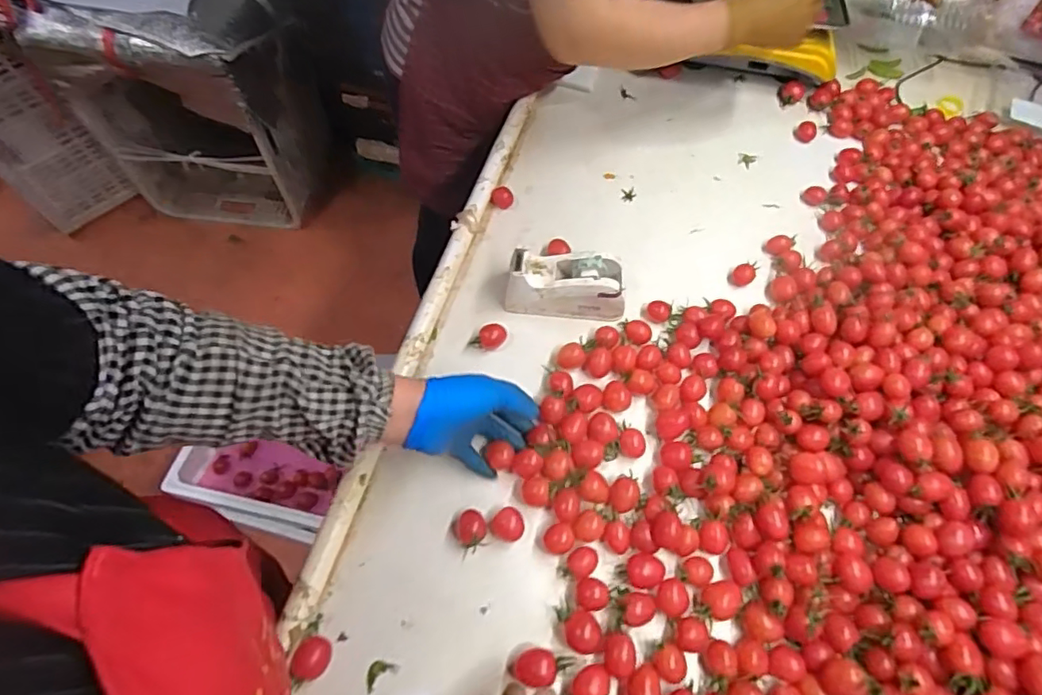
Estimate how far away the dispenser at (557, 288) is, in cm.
67.2
